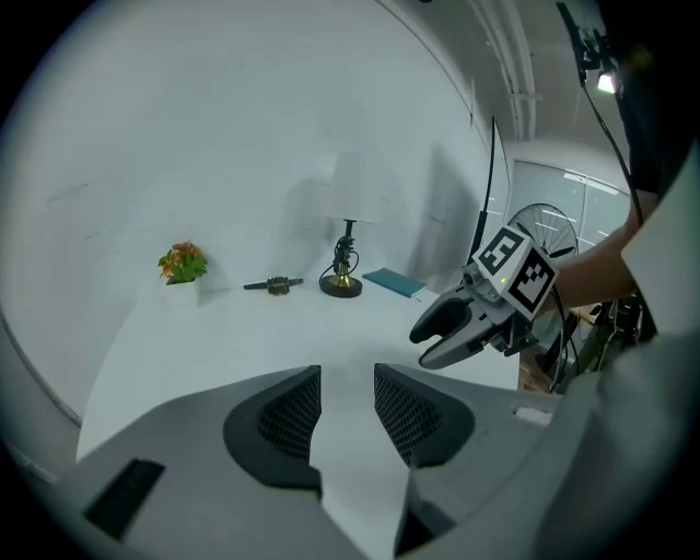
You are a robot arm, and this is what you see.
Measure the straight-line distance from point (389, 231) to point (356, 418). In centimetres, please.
71 cm.
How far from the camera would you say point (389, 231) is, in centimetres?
73 cm.
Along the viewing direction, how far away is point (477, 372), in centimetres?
26 cm.
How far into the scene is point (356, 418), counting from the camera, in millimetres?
174 mm.
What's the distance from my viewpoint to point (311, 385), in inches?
4 in.
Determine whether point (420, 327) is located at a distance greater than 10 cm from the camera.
Yep.
